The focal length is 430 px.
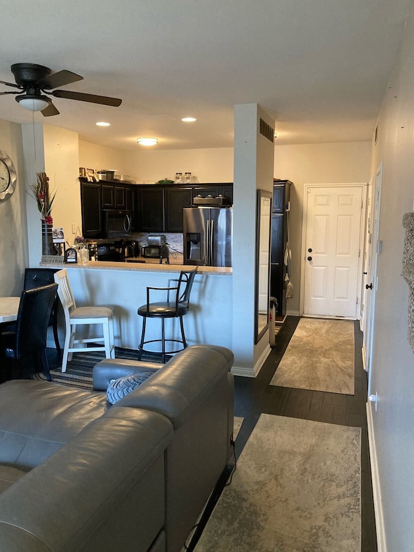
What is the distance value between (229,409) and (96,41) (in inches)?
91.6

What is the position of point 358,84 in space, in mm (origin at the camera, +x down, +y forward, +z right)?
(-1478, 3296, 1173)

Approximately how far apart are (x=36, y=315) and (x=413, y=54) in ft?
10.6

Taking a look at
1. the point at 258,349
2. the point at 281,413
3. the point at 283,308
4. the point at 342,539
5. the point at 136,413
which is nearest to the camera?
the point at 136,413

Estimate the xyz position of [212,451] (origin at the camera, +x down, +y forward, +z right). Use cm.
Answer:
(93, 224, 3)

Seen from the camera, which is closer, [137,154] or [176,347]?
[176,347]

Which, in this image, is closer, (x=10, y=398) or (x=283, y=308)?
(x=10, y=398)

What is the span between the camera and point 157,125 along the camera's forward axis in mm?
4912

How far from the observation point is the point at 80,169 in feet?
18.9

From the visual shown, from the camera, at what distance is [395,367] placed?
6.27 ft

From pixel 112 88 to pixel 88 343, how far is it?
9.40ft

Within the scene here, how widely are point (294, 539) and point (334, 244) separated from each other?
4902mm

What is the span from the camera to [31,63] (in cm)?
288

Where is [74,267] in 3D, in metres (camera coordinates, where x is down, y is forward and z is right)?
(-0.10, 4.84, -1.51)

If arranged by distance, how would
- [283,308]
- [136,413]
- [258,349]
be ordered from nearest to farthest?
[136,413] < [258,349] < [283,308]

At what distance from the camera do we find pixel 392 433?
1.91 metres

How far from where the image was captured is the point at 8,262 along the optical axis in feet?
15.7

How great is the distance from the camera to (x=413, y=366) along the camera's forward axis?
1.43 m

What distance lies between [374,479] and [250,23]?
8.64ft

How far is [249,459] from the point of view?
273cm

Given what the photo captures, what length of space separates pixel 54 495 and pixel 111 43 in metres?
2.42

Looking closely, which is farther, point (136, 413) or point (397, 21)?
point (397, 21)

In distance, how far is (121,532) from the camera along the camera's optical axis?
4.26 feet
